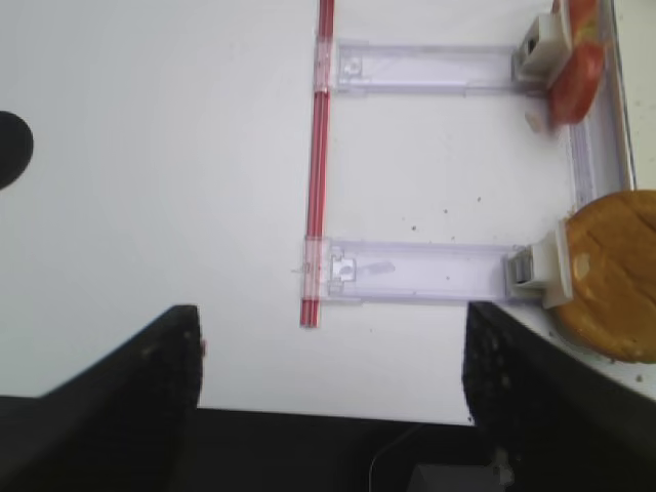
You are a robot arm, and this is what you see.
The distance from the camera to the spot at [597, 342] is 26.3 cm.
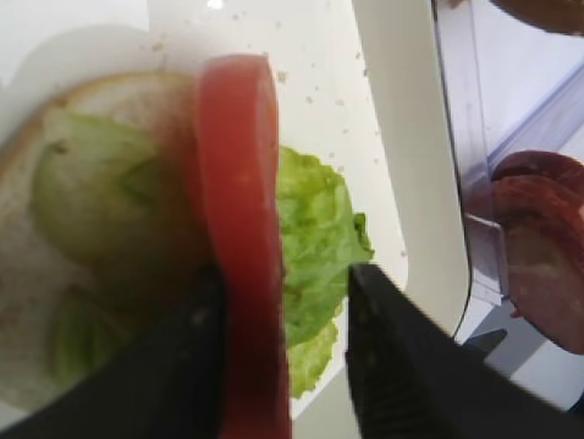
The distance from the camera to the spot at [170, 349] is 8.6 cm.
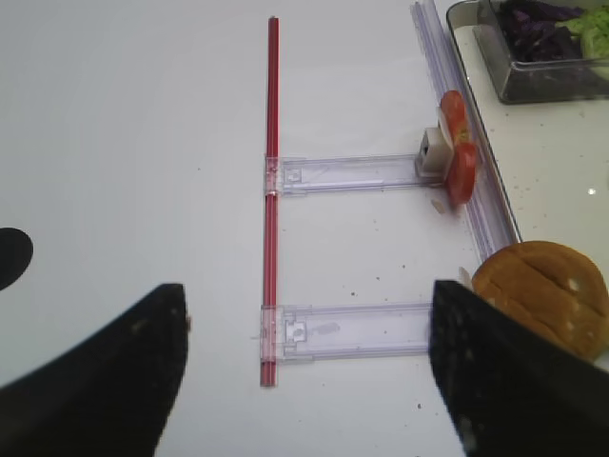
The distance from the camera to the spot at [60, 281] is 36.4 cm.
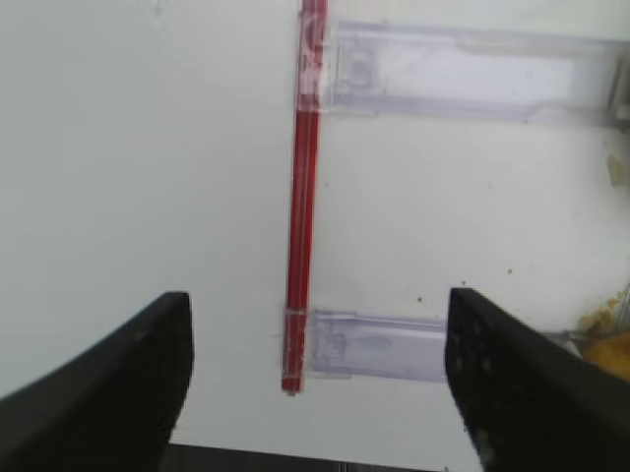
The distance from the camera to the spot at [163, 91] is 21.7 cm.
